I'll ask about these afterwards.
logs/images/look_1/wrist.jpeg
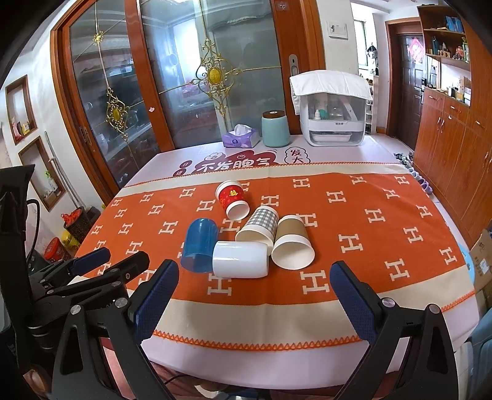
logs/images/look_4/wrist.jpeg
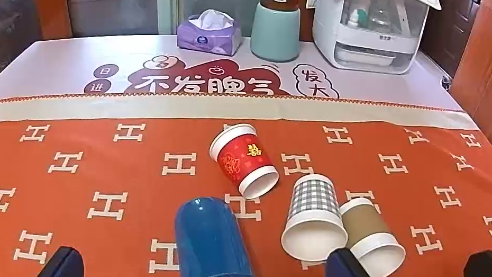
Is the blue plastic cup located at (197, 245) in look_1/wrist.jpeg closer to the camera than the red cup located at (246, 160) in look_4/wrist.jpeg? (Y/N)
Y
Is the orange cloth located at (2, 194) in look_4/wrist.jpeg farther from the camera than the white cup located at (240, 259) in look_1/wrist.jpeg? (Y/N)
Y
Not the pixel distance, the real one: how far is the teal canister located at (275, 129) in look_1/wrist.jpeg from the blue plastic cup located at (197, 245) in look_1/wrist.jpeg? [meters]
0.555 meters
